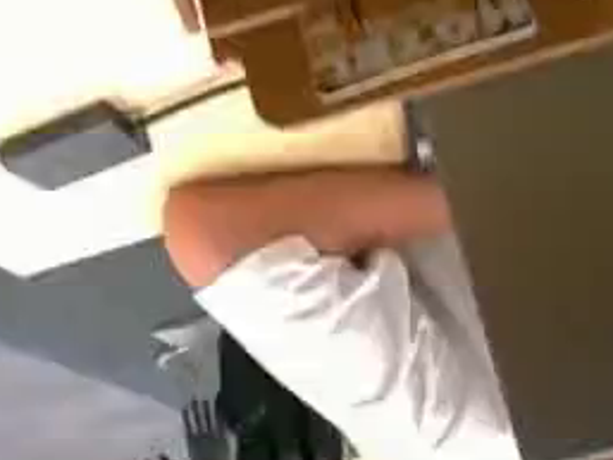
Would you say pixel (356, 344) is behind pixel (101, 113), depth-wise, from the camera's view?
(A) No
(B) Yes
(B)
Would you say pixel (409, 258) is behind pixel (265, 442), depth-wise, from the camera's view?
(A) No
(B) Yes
(A)
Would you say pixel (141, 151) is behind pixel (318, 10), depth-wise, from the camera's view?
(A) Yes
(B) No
(A)
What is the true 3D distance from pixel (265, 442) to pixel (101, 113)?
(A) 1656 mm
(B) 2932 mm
(A)
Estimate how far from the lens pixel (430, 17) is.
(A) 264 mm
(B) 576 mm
(A)
